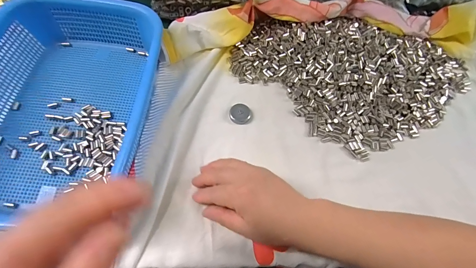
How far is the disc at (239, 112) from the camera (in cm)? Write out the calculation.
Endpoints: (228, 114), (252, 114)
True size ≈ 3.3 cm
Apparent size = 252 - 228 = 24 px
Focal length ≈ 260 px
Distance = focal length · true size / apparent size = 260 · 3.3 / 24 = 35.8 cm
